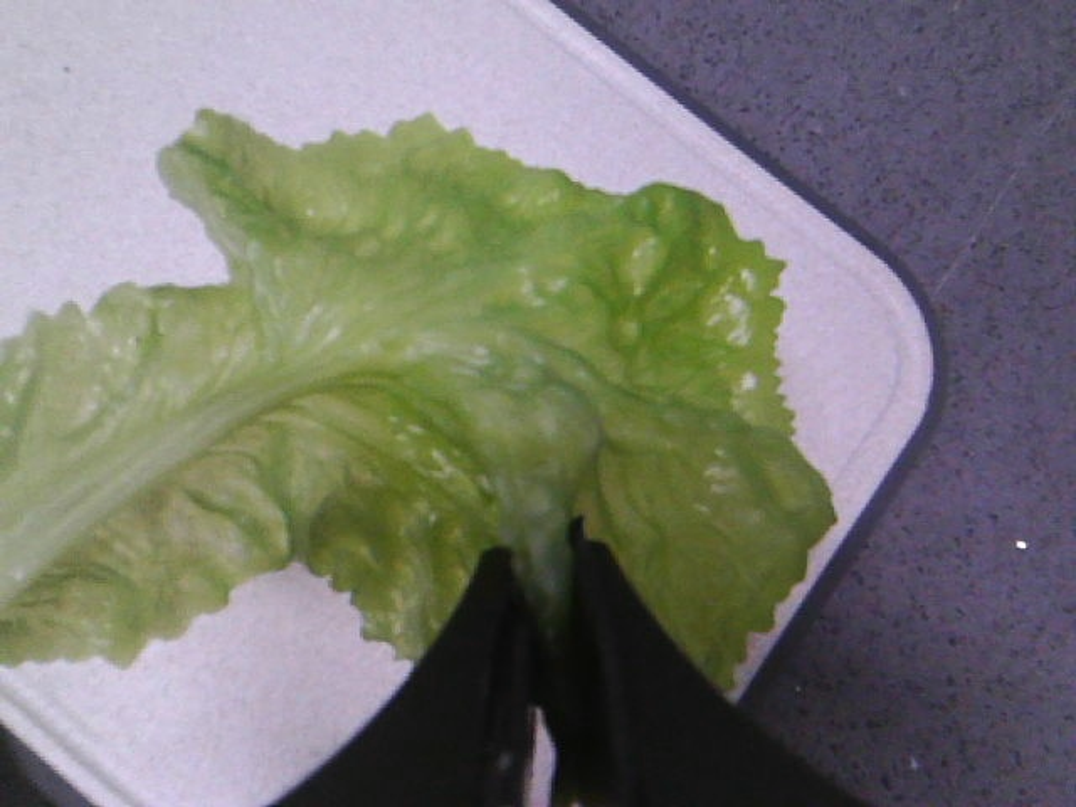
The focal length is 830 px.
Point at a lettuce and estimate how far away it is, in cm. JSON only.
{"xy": [458, 352], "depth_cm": 13.2}
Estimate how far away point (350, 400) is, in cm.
13.8
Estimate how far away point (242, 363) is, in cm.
13.9
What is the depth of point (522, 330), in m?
0.139
